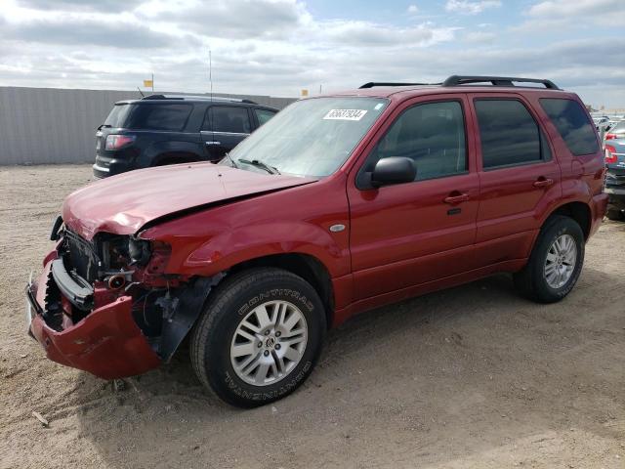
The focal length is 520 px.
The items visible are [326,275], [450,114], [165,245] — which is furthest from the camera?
[450,114]

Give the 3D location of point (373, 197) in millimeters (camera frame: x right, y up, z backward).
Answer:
(401, 241, -3449)

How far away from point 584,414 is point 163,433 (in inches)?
97.8

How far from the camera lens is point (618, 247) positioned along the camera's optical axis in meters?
6.95

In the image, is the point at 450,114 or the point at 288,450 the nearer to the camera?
the point at 288,450

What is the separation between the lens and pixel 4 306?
4.57m

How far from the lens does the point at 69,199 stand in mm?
3674

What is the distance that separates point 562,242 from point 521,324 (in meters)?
0.94

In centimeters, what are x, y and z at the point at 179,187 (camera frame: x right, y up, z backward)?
(-87, 31, -341)

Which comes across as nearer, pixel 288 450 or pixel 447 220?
pixel 288 450

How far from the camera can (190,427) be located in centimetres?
303

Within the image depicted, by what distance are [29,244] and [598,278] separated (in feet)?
22.0

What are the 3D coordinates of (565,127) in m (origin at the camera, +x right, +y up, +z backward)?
(2.30, 0.97, -4.76)

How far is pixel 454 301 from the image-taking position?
4941 mm

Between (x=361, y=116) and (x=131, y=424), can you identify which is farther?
(x=361, y=116)

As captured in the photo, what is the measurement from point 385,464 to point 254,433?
76cm

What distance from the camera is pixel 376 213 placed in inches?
136

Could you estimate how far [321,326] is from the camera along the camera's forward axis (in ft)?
11.0

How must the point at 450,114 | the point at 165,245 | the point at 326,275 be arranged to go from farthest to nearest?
the point at 450,114, the point at 326,275, the point at 165,245

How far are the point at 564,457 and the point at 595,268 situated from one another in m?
3.86

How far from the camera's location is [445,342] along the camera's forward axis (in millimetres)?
4094

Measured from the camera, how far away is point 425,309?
4.72 metres

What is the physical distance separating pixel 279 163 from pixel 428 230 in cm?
117
